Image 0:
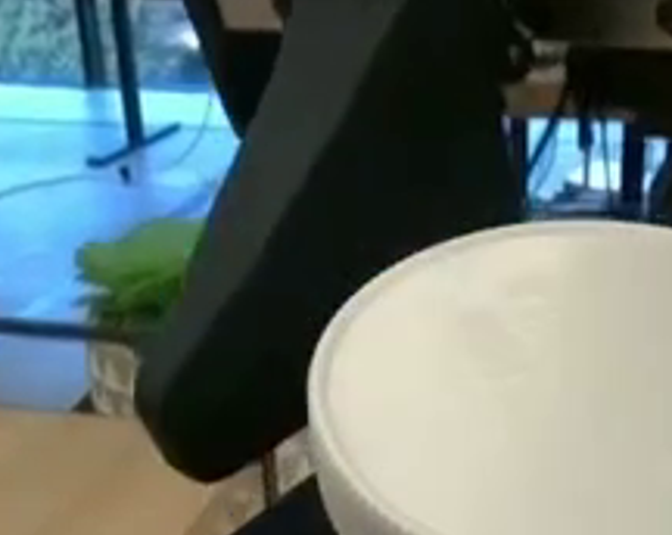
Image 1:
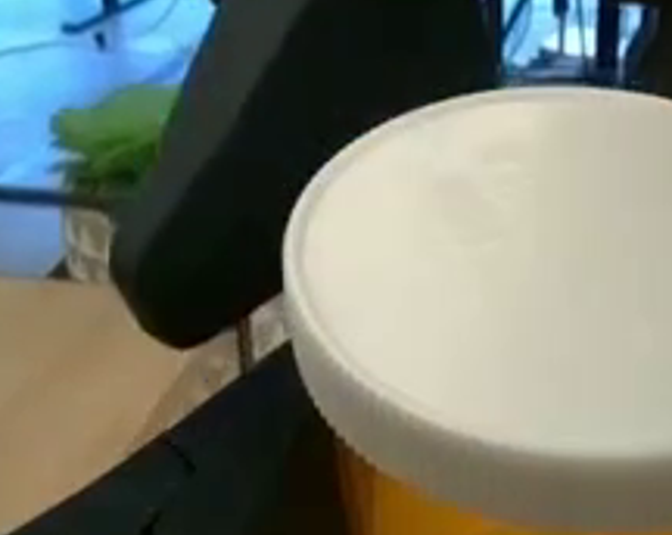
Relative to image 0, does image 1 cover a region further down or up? down
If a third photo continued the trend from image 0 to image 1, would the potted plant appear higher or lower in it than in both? higher
